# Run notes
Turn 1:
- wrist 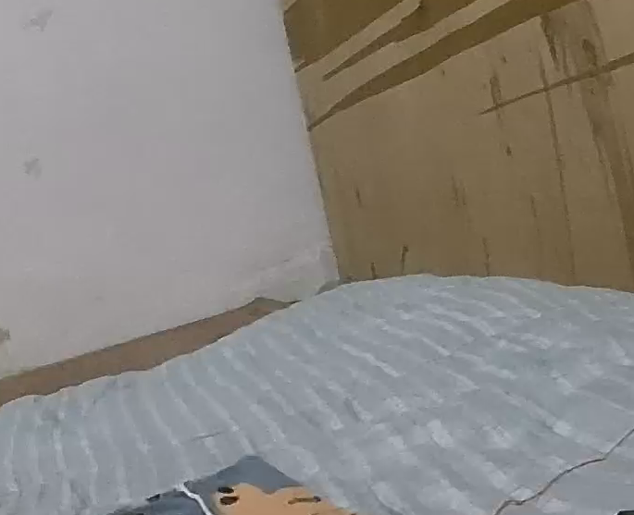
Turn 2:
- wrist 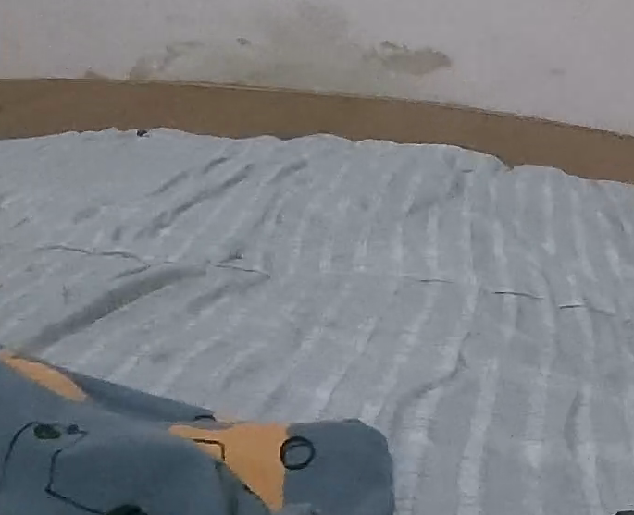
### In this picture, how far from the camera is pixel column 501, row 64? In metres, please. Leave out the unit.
1.32

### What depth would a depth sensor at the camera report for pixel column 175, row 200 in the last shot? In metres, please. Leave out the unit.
0.46

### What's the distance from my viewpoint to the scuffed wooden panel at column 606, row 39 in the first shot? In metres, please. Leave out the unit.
0.64

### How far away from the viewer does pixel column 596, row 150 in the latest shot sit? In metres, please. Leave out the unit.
1.06

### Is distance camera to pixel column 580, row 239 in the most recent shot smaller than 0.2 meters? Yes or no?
No.

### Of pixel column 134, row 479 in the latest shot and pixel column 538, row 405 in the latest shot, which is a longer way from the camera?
pixel column 538, row 405 in the latest shot

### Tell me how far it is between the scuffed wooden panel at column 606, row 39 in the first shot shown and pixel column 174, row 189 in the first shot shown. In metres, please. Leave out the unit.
1.05

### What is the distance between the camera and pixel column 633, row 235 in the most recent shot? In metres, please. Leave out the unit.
0.42

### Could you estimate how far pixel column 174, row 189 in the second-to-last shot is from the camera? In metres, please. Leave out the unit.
1.49

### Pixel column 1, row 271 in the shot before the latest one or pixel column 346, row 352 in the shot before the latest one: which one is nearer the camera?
pixel column 346, row 352 in the shot before the latest one

